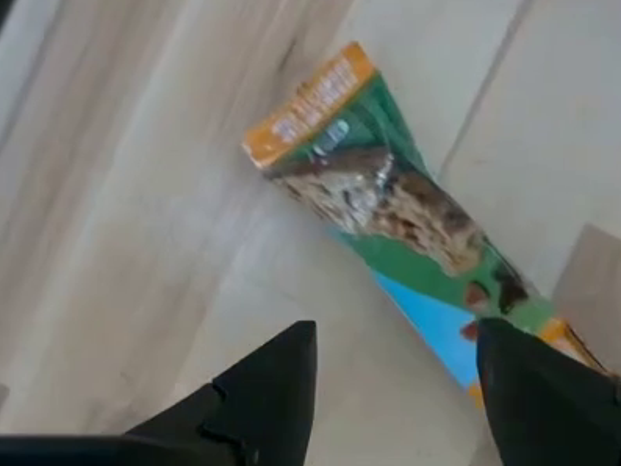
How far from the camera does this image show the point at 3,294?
157 mm

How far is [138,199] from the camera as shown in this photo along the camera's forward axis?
0.504 feet

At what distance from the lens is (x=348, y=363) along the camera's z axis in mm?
145

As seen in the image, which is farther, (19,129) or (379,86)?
(19,129)

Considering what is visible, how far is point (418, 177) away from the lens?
12.8 centimetres

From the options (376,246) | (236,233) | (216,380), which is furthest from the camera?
(236,233)

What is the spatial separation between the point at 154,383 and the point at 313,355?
2.91 inches

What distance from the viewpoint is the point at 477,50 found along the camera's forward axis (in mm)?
145

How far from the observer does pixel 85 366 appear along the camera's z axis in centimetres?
15.3

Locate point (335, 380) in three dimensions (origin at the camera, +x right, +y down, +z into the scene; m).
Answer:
(0.007, 0.043, 0.146)

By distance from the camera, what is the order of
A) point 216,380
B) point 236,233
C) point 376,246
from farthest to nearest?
point 236,233 > point 376,246 > point 216,380

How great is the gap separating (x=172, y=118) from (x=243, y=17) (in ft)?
0.117

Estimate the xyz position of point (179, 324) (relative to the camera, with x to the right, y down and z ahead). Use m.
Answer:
(-0.038, 0.027, 0.151)

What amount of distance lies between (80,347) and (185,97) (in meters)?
0.080

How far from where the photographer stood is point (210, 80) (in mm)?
153

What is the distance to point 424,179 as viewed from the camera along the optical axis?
128 millimetres

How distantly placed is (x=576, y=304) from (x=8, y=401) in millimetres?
170

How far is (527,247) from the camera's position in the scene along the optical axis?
0.141 m

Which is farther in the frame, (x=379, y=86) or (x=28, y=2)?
(x=28, y=2)

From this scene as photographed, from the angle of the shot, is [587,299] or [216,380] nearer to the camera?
[216,380]

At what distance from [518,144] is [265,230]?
0.078 metres

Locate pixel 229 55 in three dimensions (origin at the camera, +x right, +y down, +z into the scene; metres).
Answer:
(-0.023, -0.052, 0.153)

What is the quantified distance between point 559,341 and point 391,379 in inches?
1.86
